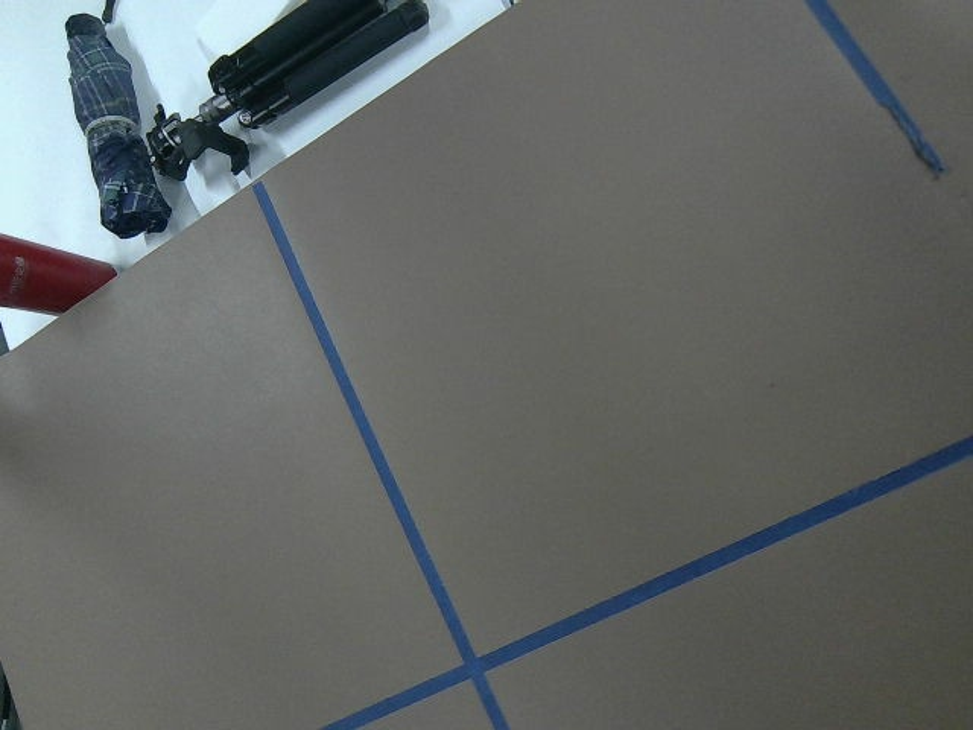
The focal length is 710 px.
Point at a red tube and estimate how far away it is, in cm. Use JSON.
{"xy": [46, 280], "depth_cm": 63.2}
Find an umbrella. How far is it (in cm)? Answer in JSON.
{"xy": [137, 209], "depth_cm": 65.9}
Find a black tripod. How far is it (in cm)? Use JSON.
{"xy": [326, 38], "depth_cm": 62.3}
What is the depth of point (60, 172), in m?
0.75
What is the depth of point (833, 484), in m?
0.42
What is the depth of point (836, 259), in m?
0.43
